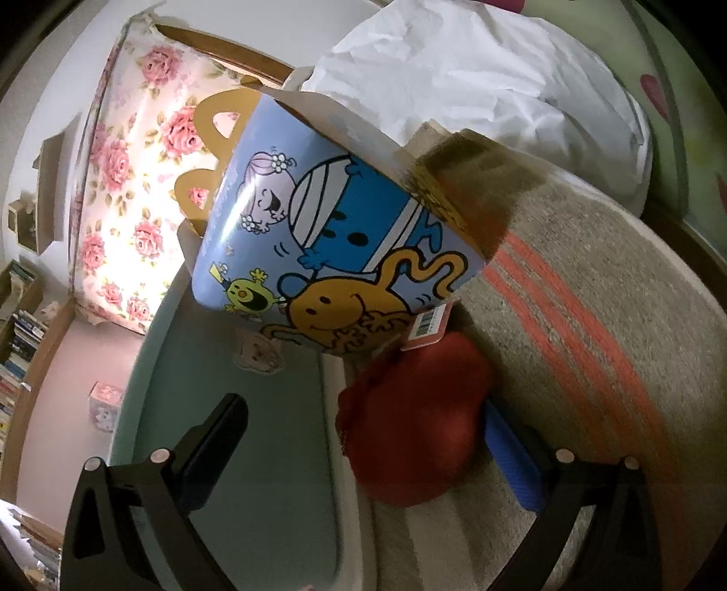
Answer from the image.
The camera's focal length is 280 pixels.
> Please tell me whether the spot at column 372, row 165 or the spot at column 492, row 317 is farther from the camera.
the spot at column 492, row 317
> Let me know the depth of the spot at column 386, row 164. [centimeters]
approx. 11.8 centimetres
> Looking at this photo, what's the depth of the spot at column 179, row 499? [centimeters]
approx. 5.3 centimetres
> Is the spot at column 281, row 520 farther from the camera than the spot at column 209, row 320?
no
